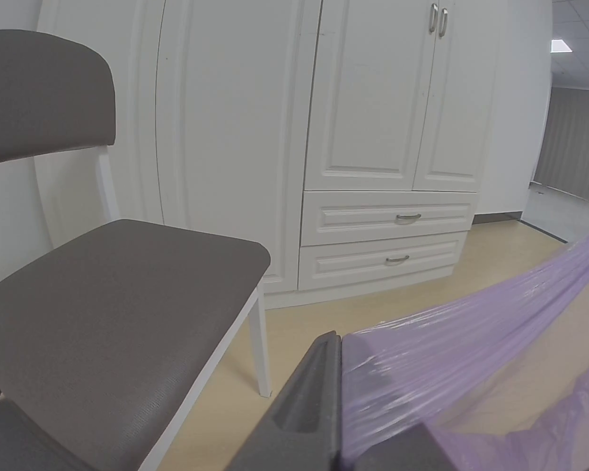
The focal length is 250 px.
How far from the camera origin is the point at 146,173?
0.600 metres

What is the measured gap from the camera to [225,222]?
708 millimetres

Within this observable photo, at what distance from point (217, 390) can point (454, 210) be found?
1.047m

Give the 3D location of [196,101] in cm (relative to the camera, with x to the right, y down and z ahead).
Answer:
(-25.5, -32.5, 54.9)

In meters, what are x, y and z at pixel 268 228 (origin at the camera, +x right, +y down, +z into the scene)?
(-0.077, -0.020, 0.745)

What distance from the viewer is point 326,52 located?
0.545 m

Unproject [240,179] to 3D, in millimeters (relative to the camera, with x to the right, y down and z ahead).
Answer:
(-150, -151, 662)

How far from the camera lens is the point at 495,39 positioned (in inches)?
22.36

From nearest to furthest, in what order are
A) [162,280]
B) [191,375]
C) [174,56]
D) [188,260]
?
1. [191,375]
2. [162,280]
3. [188,260]
4. [174,56]

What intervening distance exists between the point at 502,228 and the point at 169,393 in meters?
2.421

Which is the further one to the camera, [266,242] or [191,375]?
[266,242]

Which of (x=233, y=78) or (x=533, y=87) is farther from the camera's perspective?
(x=533, y=87)

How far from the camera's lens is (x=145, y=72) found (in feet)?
1.600

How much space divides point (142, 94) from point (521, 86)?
2447mm

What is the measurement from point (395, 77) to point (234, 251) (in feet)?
2.187

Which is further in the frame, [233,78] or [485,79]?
[485,79]

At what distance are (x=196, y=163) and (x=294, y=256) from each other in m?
0.406

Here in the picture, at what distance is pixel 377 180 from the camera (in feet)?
2.453

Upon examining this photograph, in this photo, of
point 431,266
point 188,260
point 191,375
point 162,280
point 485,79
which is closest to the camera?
point 191,375

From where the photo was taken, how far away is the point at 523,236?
4.944ft

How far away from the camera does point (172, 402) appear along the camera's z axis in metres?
0.180

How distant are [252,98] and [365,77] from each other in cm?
32.6

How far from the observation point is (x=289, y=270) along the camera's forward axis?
0.829 m
